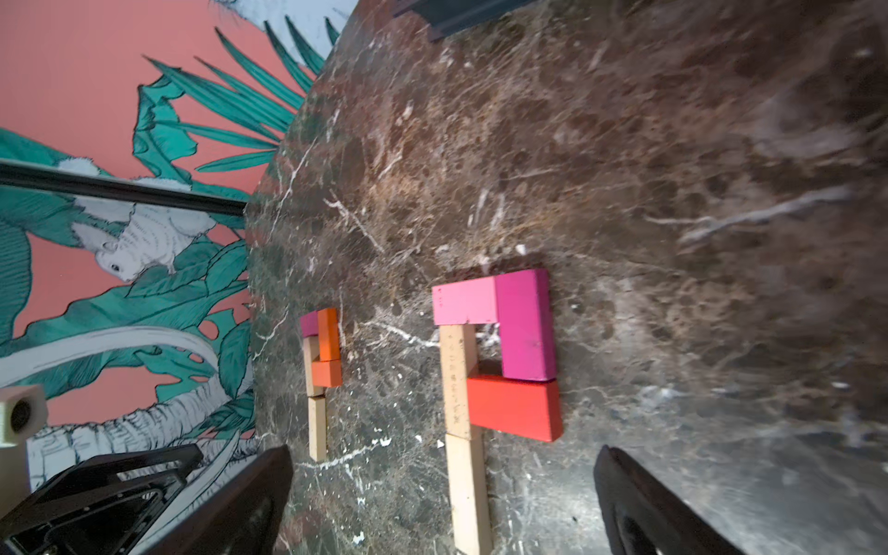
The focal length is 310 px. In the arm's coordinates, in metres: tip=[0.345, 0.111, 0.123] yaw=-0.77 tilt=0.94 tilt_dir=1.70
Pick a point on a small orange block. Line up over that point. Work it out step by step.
Small orange block: at (325, 368)
Where the gripper would land: (591, 395)
Gap right in the image ≈ -0.318 m
Gap up in the image ≈ -0.028 m (measured in the arm's xy plane; from this camera angle, the point appears above the landing spot)
Image right, in the arm's axes = (cos(yaw), sin(yaw)) = (cos(-0.77), sin(-0.77)) = (0.718, -0.696)
Image up, in the arm's axes = (-sin(yaw), cos(yaw)) = (0.696, 0.718)
Move = gap right * image right + gap up * image up = -0.318 * (0.718, -0.696) + (-0.028) * (0.696, 0.718) = (-0.248, 0.201) m
Goal = tip + move = (0.345, 0.111) + (-0.248, 0.201) = (0.097, 0.312) m
Distance to move = sqrt((-0.248)^2 + 0.201^2) = 0.319 m
Already lined up (within 0.02 m)? 0.319 >= 0.02, so no
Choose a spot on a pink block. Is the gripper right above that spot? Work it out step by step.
Pink block: at (522, 287)
Where the gripper would land: (591, 395)
Gap right in the image ≈ -0.030 m
Gap up in the image ≈ 0.056 m
Image right, in the arm's axes = (cos(yaw), sin(yaw)) = (cos(-0.77), sin(-0.77)) = (0.718, -0.696)
Image up, in the arm's axes = (-sin(yaw), cos(yaw)) = (0.696, 0.718)
Move = gap right * image right + gap up * image up = -0.030 * (0.718, -0.696) + 0.056 * (0.696, 0.718) = (0.017, 0.061) m
Goal = tip + move = (0.345, 0.111) + (0.017, 0.061) = (0.362, 0.172) m
Distance to move = sqrt(0.017^2 + 0.061^2) = 0.063 m
Lined up (within 0.02 m)? 0.063 >= 0.02, so no
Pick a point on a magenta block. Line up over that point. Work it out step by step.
Magenta block: at (310, 320)
Where the gripper would land: (591, 395)
Gap right in the image ≈ -0.366 m
Gap up in the image ≈ 0.027 m
Image right, in the arm's axes = (cos(yaw), sin(yaw)) = (cos(-0.77), sin(-0.77)) = (0.718, -0.696)
Image up, in the arm's axes = (-sin(yaw), cos(yaw)) = (0.696, 0.718)
Move = gap right * image right + gap up * image up = -0.366 * (0.718, -0.696) + 0.027 * (0.696, 0.718) = (-0.244, 0.274) m
Goal = tip + move = (0.345, 0.111) + (-0.244, 0.274) = (0.101, 0.385) m
Distance to move = sqrt((-0.244)^2 + 0.274^2) = 0.367 m
Already lined up (within 0.02 m)? 0.367 >= 0.02, so no
